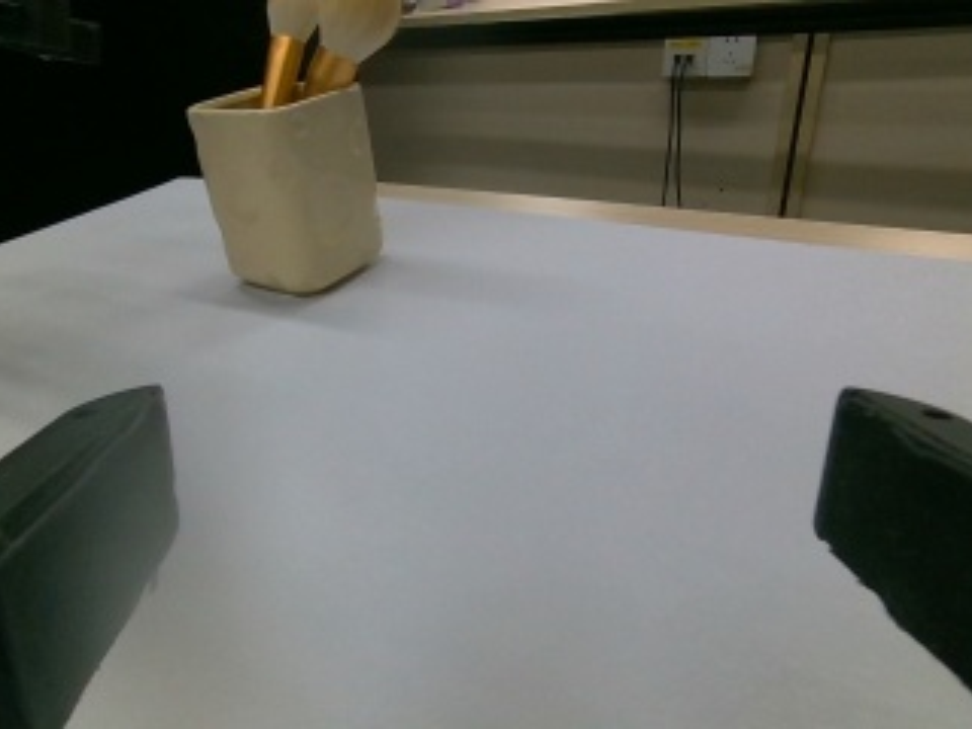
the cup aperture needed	96 mm
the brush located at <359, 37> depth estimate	353 mm
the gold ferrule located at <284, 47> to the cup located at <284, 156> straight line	67 mm
